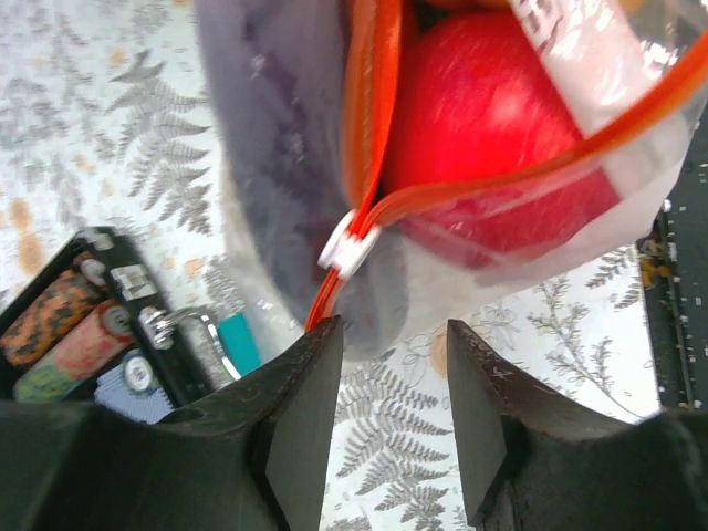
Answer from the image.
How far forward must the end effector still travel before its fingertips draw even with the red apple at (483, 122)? 1.2 cm
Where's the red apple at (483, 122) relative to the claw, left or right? Right
